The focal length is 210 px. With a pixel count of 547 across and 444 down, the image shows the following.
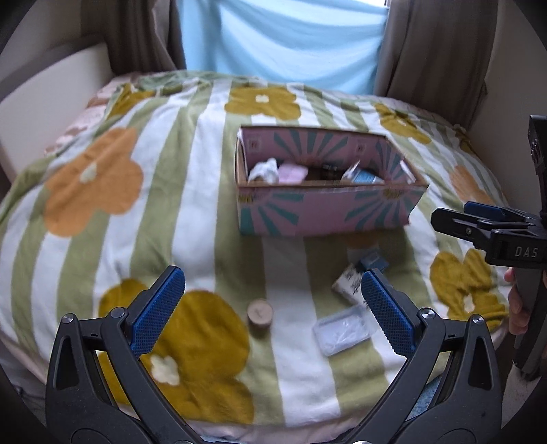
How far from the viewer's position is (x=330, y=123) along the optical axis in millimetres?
596

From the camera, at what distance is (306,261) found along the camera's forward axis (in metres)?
0.31

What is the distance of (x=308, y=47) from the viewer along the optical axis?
84.2cm

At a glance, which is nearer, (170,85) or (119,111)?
(119,111)

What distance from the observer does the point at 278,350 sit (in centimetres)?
22.8

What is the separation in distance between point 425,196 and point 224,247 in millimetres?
463

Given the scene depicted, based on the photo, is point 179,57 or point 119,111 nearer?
point 119,111

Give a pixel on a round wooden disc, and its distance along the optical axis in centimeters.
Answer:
(260, 311), 24.4 centimeters

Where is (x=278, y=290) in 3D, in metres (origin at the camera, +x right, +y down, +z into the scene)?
(0.006, 0.114, 0.284)

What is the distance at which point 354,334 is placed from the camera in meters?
0.24

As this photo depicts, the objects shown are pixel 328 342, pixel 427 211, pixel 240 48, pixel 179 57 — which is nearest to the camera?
pixel 328 342

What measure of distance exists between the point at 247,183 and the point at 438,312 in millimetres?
374

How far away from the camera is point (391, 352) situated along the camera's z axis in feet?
0.70

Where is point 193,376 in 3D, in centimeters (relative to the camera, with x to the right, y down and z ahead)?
(-10.1, 20.9, 18.7)

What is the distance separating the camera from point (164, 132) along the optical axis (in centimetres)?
41.0

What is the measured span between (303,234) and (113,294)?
1.042ft

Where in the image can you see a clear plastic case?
(343, 333)

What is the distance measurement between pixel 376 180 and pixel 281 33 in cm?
92.4

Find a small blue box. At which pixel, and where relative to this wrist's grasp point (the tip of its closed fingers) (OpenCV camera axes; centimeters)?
[374, 263], offset (15.7, 4.8, 16.5)

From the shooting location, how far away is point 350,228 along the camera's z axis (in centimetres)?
33.0
